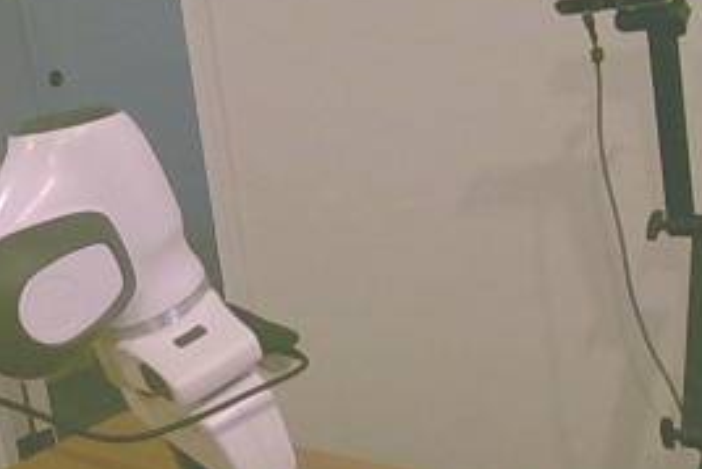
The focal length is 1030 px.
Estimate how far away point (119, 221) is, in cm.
61.7
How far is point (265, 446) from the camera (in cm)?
64.0
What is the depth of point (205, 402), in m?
0.632
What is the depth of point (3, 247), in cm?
56.4
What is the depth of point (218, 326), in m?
0.651
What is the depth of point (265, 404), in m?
0.639
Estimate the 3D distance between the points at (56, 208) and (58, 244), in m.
0.029
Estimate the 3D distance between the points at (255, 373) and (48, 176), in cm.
17.4
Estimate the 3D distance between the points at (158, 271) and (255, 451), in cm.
12.8
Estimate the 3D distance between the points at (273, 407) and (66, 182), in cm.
18.6
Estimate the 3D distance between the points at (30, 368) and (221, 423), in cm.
12.1
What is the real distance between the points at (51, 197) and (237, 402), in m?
0.166
